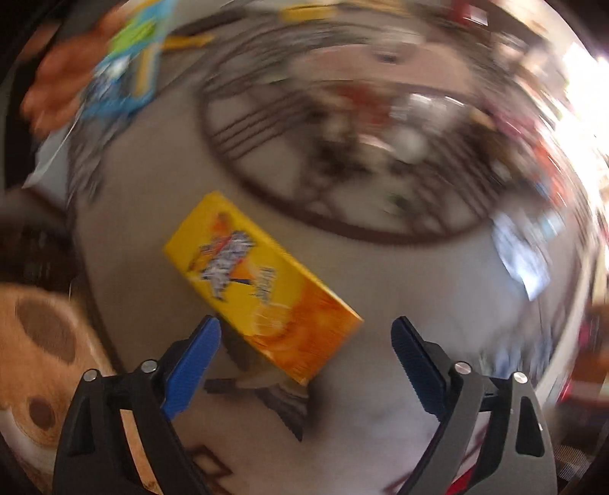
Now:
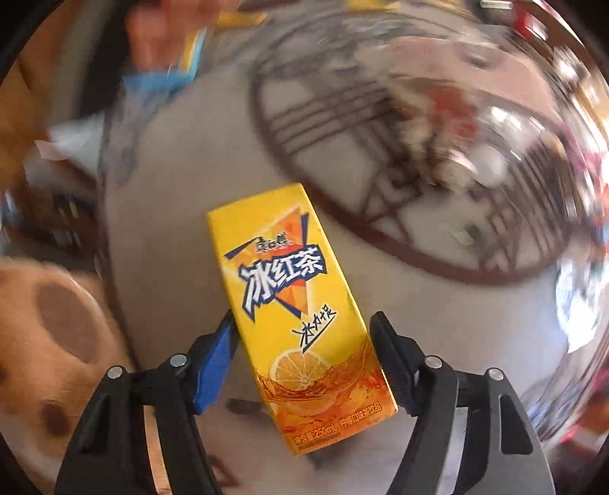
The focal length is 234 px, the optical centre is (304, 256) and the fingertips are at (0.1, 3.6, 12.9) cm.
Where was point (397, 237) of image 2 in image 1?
[329, 214]
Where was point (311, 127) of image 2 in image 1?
[251, 136]
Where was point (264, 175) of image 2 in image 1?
[213, 181]
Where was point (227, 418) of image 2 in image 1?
[206, 400]
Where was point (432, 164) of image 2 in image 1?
[352, 151]
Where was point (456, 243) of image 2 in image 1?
[385, 214]
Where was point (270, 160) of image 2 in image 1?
[217, 168]
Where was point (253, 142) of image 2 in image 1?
[201, 155]
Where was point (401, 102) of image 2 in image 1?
[322, 104]
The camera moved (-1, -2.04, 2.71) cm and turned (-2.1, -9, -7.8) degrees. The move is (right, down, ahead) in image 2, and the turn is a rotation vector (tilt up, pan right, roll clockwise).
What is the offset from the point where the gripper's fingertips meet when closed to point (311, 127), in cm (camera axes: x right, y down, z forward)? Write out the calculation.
Same point in image 1: (251, 136)
Lens distortion: too large to triangulate
Depth by eye ≈ 16.9 cm
Right of the camera ≈ 0.6 cm
Down from the camera ≈ -10.4 cm
From the fingertips = (right, down, depth) − fingertips = (0.6, -10.4, 16.9) − (0.1, 3.6, 12.9) = (0.5, -14.0, 4.0) cm
Between the fingers? no
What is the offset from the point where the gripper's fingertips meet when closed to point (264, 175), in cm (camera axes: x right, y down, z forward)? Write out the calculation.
Same point in image 1: (213, 181)
Lens distortion: small
Without the rotation = (213, 181) rotated by (2.1, 9, 7.8) degrees = (263, 166)
Parallax in y = 166 − 175 = -9 px, too small to triangulate
Depth by eye ≈ 16.6 cm
Right of the camera ≈ -3.0 cm
Down from the camera ≈ -6.1 cm
From the fingertips = (right, down, depth) − fingertips = (-3.0, -6.1, 16.6) − (0.1, 3.6, 12.9) = (-3.1, -9.7, 3.7) cm
Between the fingers? no
